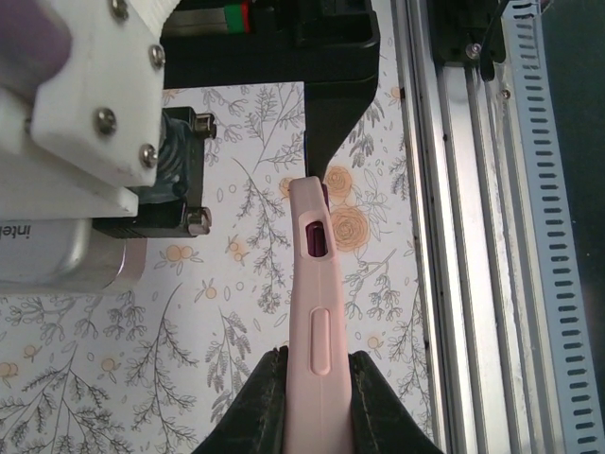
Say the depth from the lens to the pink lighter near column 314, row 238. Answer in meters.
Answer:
0.115
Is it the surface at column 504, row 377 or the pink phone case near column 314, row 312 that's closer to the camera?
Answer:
pink phone case near column 314, row 312
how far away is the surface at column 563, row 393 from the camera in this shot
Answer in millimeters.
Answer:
345
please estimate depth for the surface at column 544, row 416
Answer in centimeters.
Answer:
33.9
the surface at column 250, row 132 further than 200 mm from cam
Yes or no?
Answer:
yes
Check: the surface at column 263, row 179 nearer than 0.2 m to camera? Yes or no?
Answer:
no
